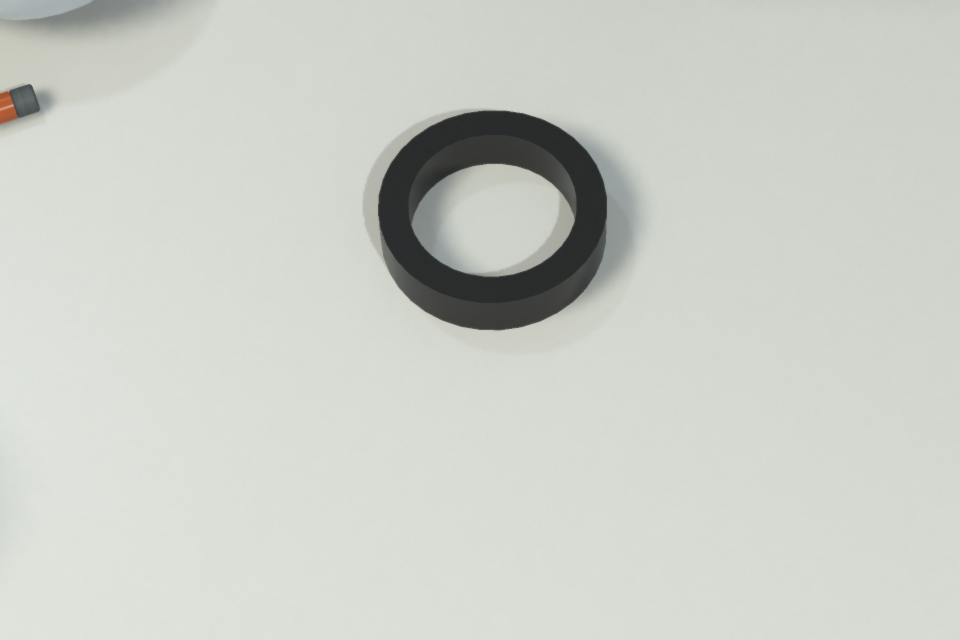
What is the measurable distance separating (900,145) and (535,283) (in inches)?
7.60

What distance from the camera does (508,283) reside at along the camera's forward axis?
1195 mm

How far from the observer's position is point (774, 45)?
1287 millimetres

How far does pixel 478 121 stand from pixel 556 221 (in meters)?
0.06

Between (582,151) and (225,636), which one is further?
(582,151)

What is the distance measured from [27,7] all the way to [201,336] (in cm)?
17.8

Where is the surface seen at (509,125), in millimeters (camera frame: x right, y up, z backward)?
(14, 89, -1238)

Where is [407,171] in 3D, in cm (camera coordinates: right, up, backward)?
(-3.3, 6.7, -122.6)

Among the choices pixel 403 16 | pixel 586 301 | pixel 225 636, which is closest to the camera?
pixel 225 636

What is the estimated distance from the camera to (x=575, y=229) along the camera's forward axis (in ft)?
3.96

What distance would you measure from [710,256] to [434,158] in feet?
0.44

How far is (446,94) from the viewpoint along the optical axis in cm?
127.7

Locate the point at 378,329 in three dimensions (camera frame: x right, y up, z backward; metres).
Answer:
(-0.046, -0.004, -1.212)

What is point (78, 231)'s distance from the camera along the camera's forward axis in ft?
4.08

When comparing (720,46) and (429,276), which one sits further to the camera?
(720,46)

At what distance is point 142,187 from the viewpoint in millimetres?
1254

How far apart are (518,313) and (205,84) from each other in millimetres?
201

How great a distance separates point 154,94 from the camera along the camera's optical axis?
1.28m

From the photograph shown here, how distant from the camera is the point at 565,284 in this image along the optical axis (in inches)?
47.19

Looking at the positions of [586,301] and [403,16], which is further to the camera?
[403,16]

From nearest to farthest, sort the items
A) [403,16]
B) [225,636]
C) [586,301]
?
1. [225,636]
2. [586,301]
3. [403,16]

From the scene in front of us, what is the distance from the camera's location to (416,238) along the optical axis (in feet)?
3.96

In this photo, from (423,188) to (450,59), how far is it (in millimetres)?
79
